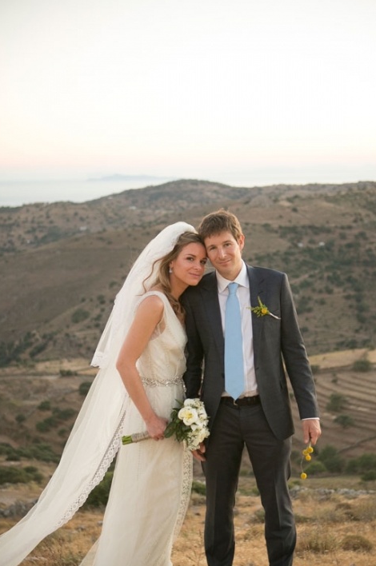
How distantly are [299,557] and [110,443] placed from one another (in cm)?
341

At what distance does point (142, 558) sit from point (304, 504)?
7758 mm

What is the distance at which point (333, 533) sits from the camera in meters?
7.25

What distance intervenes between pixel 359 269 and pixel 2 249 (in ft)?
138

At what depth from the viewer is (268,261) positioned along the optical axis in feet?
152

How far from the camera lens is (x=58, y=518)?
12.0 feet

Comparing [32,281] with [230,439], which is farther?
[32,281]

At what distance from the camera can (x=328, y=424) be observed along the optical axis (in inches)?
895

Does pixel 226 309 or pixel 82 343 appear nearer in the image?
pixel 226 309

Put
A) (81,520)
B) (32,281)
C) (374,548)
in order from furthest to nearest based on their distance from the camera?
(32,281), (81,520), (374,548)

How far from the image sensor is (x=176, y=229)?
3.73 metres

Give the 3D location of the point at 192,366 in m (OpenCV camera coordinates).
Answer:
(0.03, 0.53, 3.75)

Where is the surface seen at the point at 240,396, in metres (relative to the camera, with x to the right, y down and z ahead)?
(0.32, 0.69, 3.55)

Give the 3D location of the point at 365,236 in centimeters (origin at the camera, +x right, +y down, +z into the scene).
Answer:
(1547, -408, 5140)

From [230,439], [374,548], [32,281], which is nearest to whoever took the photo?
[230,439]

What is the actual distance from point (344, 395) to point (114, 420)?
906 inches

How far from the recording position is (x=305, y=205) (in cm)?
6179

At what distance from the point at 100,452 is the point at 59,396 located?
22.4 m

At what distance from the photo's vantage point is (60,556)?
244 inches

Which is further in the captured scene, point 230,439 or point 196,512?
point 196,512

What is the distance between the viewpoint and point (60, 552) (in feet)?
21.1

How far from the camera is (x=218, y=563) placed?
12.2ft

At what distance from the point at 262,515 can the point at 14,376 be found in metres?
22.0
